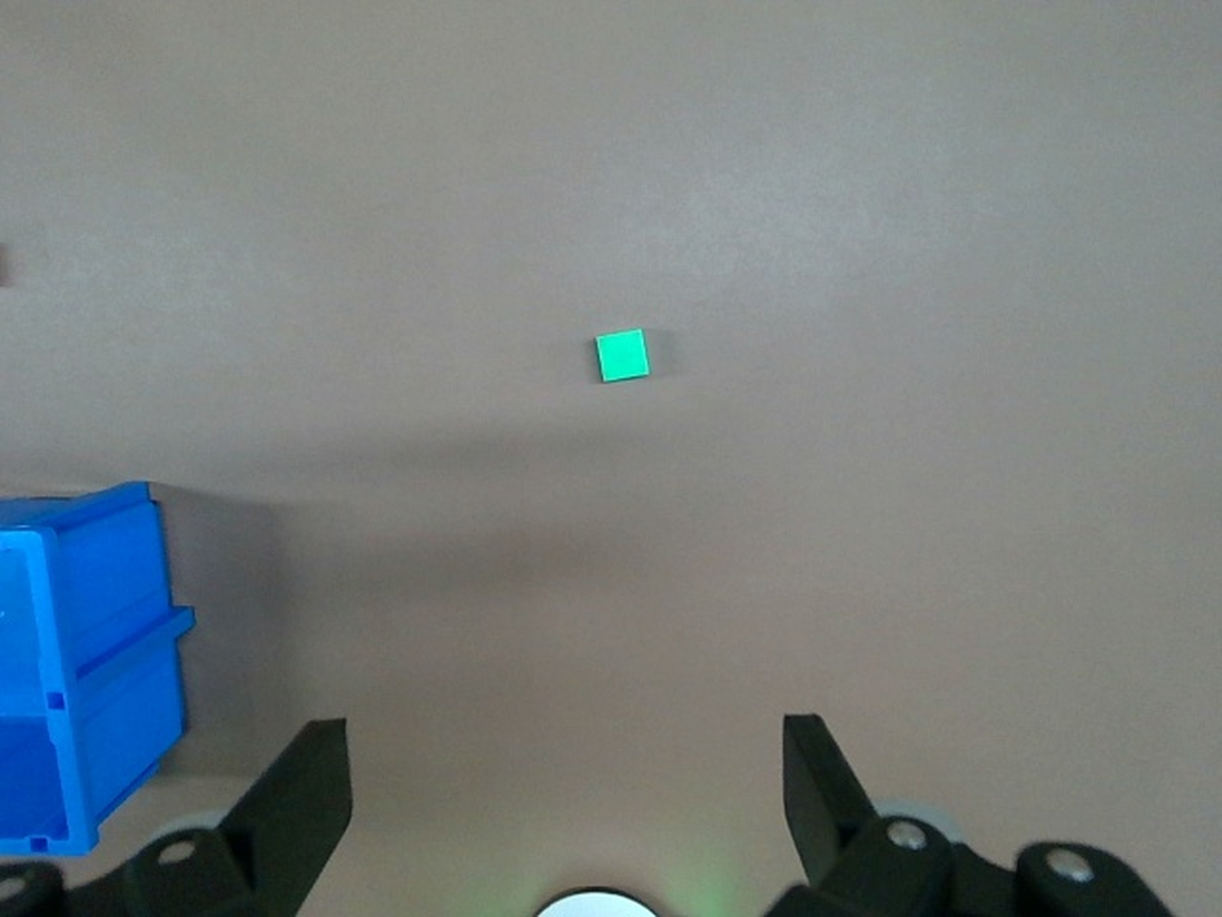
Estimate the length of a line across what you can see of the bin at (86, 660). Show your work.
True size ≈ 26.2 cm
Edges: (97, 493), (97, 843)
Size in the image = 843 − 493 = 350 px
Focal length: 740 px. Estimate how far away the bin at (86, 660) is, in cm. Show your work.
Distance = focal length × true size / size in the image = 740 × 26.2 / 350 = 55.4 cm
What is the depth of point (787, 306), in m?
0.58
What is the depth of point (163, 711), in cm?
64.1
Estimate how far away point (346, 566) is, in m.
0.64
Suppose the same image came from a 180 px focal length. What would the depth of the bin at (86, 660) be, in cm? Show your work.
Distance = focal length × true size / size in the image = 180 × 26.2 / 350 = 13.5 cm
